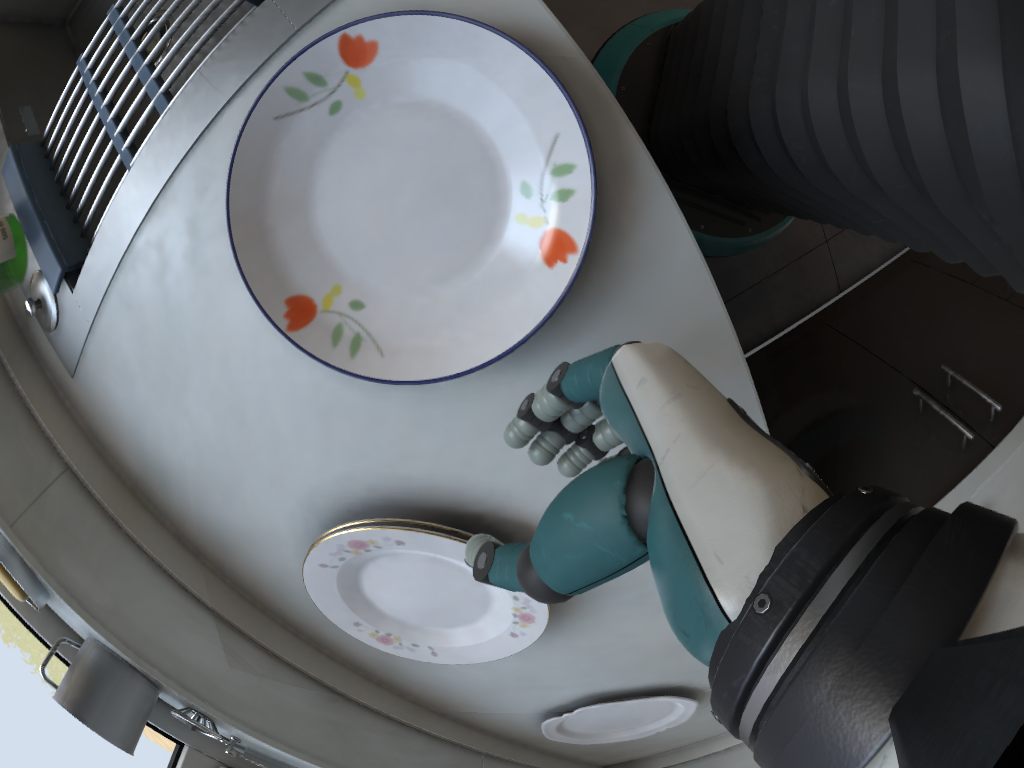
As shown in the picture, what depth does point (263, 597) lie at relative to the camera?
0.41 meters

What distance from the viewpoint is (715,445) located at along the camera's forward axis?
0.08 meters

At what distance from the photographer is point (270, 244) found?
206mm

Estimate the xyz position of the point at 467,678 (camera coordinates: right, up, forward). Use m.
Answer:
(-0.061, -0.401, 0.471)

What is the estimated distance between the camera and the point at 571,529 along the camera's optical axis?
100 mm

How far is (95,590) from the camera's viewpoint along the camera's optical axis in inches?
9.51

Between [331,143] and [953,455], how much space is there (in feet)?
3.00

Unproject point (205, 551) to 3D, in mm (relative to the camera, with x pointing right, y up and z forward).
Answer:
(-362, -198, 374)

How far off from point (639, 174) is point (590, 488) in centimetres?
18.4

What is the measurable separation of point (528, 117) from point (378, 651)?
1.885 ft

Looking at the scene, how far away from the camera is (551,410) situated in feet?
0.61

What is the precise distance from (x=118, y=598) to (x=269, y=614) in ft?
0.67

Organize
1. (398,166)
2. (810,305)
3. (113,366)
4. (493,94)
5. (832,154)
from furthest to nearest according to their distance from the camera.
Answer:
(810,305) → (113,366) → (832,154) → (398,166) → (493,94)

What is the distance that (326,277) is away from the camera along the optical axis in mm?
224

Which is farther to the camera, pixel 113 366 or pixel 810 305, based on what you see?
pixel 810 305

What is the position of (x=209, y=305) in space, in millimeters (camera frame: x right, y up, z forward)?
(-216, 56, 242)

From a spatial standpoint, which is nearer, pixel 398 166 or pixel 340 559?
pixel 398 166

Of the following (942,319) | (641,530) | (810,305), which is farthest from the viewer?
(810,305)

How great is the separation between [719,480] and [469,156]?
19.6 centimetres

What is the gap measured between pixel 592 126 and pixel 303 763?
72.3 cm

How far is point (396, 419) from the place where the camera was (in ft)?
0.92

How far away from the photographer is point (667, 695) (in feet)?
1.70

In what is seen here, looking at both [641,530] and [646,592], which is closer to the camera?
[641,530]
